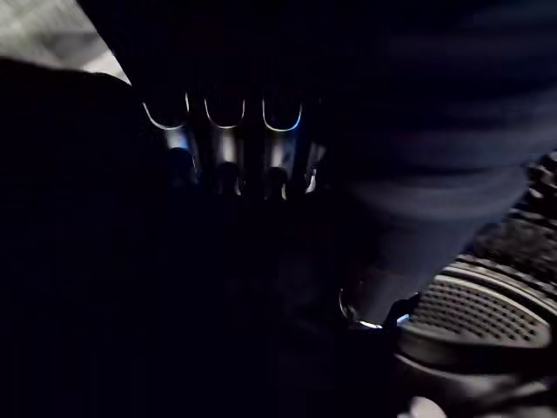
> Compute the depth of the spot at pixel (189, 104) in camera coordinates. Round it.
Approximately 7 centimeters.
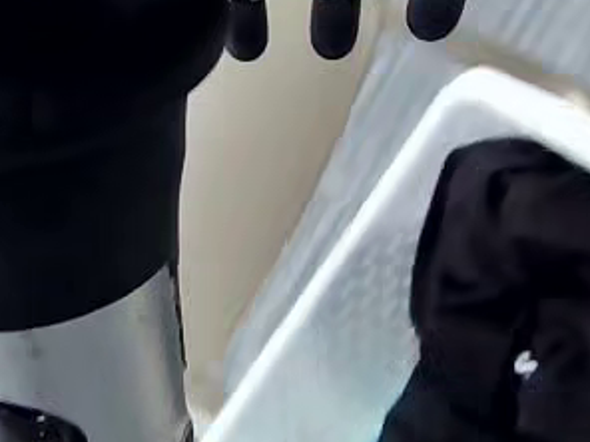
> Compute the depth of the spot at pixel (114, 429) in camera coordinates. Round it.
Approximately 7 centimeters.
